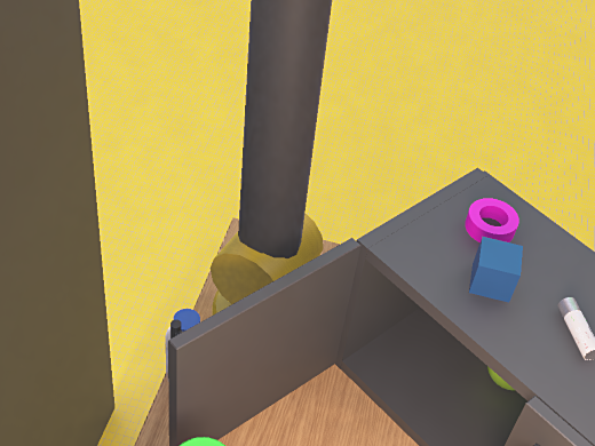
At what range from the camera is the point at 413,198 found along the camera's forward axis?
220.7 centimetres

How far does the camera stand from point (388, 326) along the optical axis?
110.9 centimetres

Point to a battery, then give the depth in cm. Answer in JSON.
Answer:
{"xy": [579, 328], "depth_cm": 86.0}

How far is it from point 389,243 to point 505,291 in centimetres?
13.2

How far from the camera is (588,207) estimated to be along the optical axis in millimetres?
2247

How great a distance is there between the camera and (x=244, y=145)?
90.6 centimetres

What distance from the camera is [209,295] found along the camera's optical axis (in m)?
1.147

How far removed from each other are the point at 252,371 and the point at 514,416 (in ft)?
1.072

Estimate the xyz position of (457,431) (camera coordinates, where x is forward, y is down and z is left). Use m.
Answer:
(1.020, 0.242, -0.185)

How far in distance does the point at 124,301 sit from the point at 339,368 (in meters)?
0.909

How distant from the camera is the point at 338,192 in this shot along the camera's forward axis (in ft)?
7.199

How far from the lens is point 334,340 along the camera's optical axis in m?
1.042

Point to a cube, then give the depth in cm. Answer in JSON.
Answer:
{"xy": [496, 269], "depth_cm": 87.0}

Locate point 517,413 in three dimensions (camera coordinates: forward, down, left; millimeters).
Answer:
(1046, 226, -262)

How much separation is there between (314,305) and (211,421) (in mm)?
168

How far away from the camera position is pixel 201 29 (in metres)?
2.631
